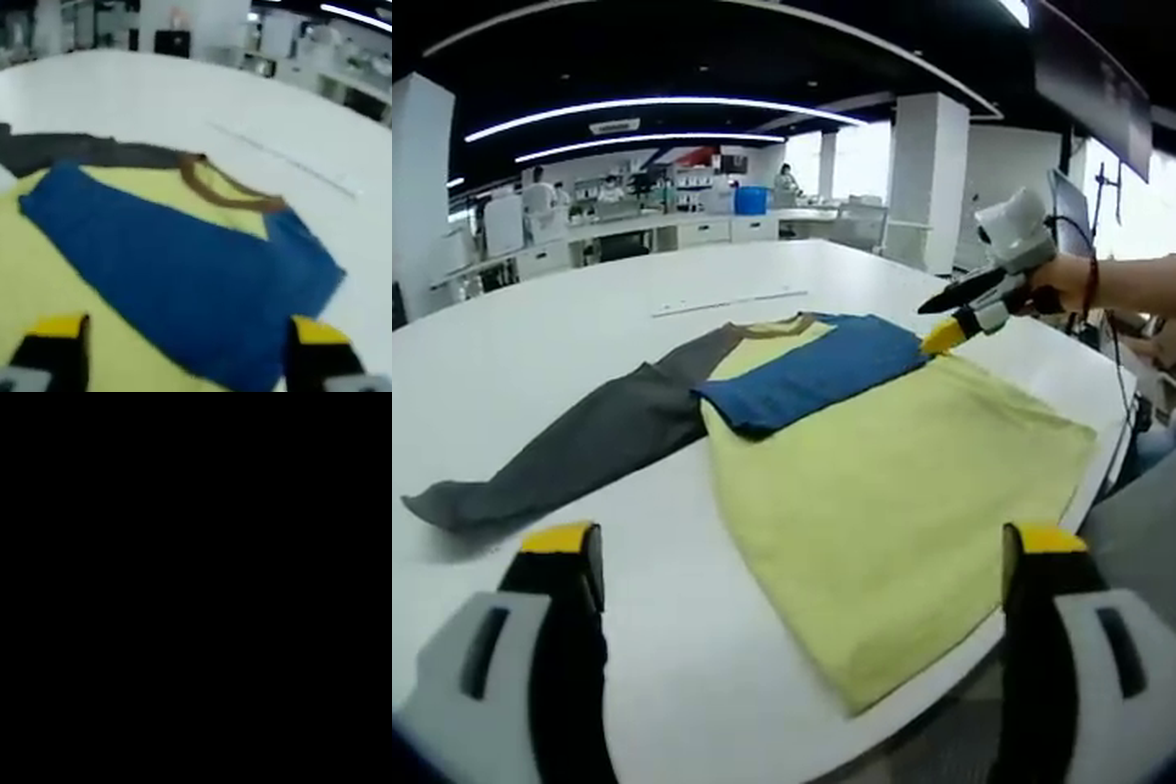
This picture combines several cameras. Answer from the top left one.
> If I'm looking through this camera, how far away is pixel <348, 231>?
263 mm.
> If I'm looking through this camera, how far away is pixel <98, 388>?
118 mm.
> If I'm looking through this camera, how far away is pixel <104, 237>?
217 mm.
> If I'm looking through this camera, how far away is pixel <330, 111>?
690 mm.
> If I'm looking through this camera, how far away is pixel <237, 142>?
409 mm.
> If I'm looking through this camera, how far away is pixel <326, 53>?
1901 mm.
